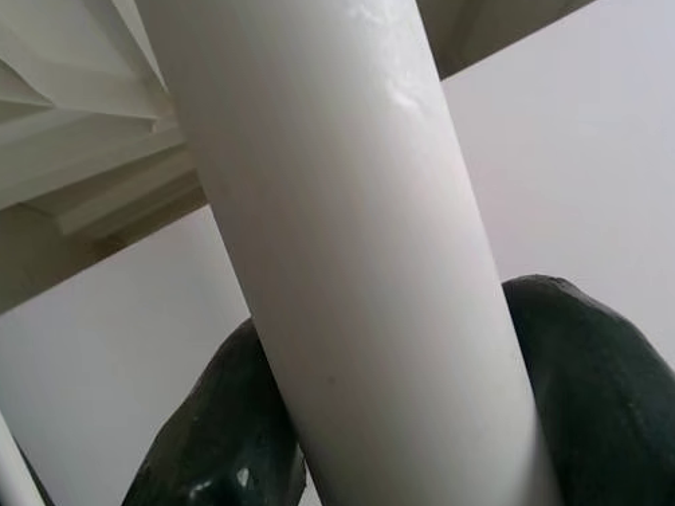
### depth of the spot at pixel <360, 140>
Roughly 61 millimetres.

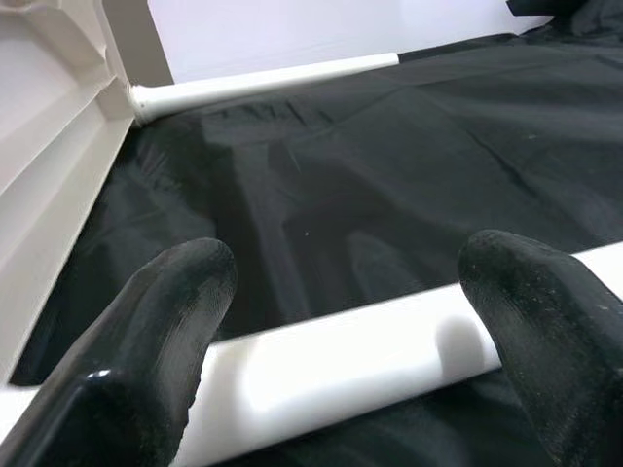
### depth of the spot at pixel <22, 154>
Roughly 241 millimetres.

